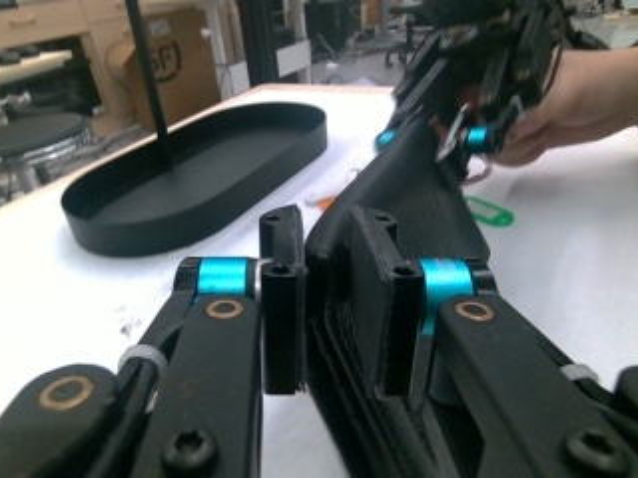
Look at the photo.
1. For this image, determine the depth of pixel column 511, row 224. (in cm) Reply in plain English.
The camera sees pixel column 511, row 224 at a depth of 31.0cm.
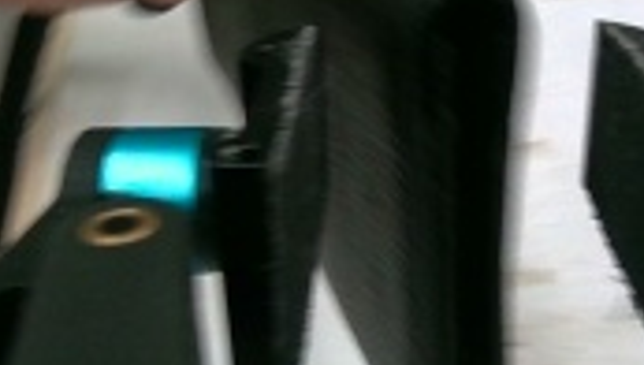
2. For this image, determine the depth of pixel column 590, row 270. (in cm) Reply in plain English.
The camera sees pixel column 590, row 270 at a depth of 28.0cm.
